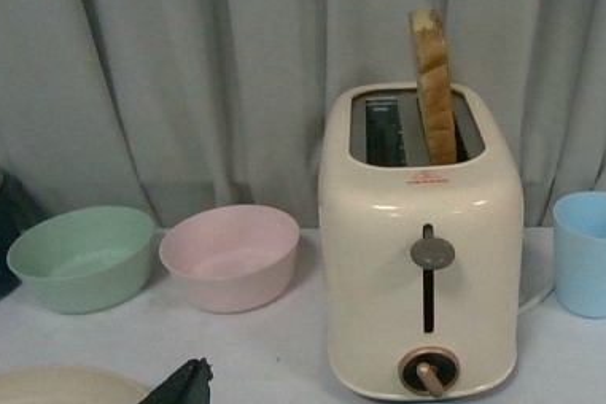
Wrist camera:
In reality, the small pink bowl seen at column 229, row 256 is 10.8cm wide.
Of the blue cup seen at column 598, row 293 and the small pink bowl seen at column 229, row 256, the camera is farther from the small pink bowl.
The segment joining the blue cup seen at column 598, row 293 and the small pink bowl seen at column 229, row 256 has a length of 31.7cm.
